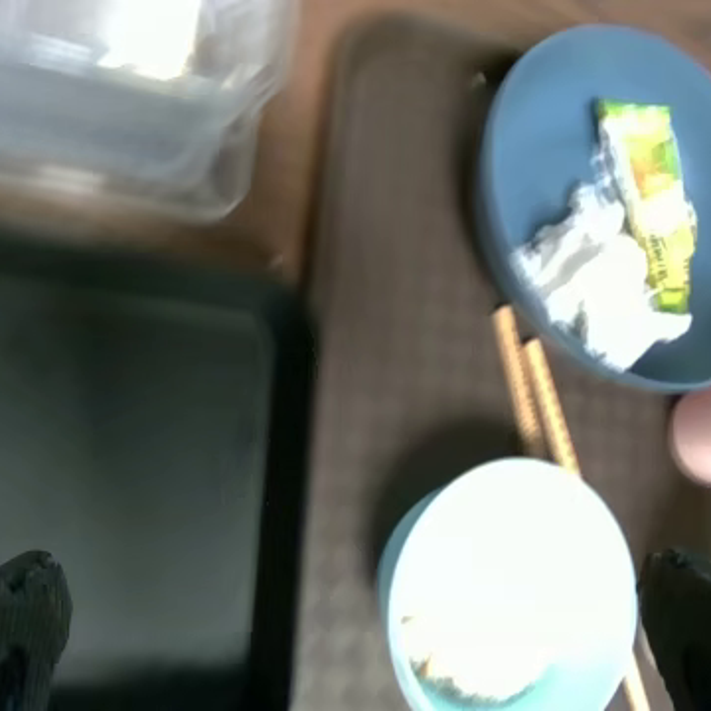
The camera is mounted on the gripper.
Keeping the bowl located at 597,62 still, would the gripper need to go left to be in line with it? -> no
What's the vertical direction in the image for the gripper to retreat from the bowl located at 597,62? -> down
